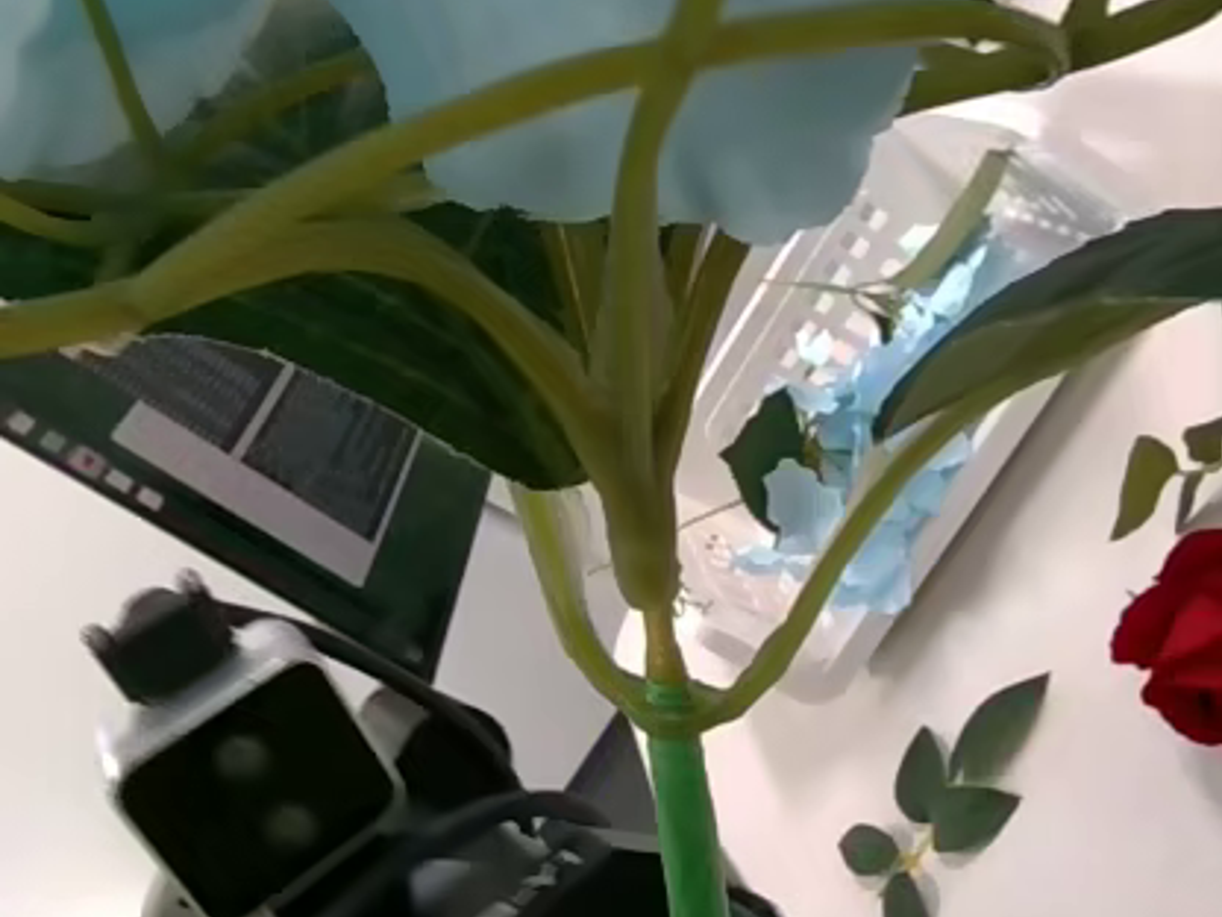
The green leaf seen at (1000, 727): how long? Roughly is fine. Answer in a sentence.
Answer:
Along its longest axis, the green leaf seen at (1000, 727) measures 6 centimetres.
